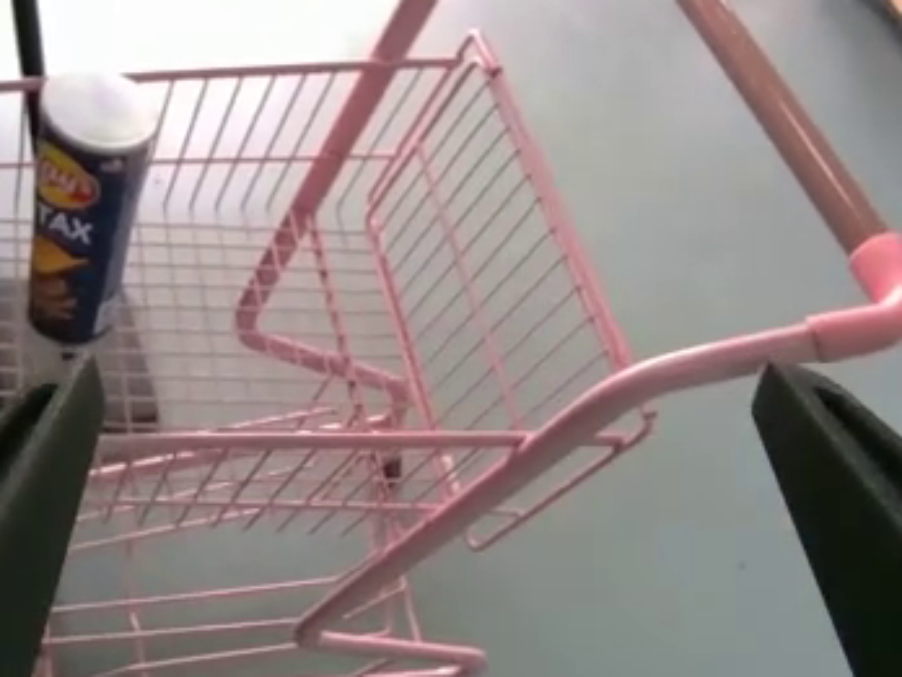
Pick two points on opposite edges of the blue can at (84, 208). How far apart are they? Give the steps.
True size ≈ 6.6 cm
Edge pixels: (33, 205), (134, 211)
Size in the image = √((134 − 33)² + (211 − 205)²) = 101 px
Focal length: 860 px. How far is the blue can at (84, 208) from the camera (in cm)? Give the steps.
Distance from the camera = focal length × true size / size in the image = 860 × 6.6 / 101 = 56.2 cm
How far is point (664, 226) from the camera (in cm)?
196.2
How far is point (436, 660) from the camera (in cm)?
97.4
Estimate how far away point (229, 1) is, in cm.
199.2
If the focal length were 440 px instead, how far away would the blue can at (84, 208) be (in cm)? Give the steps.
Distance from the camera = focal length × true size / size in the image = 440 × 6.6 / 101 = 28.8 cm
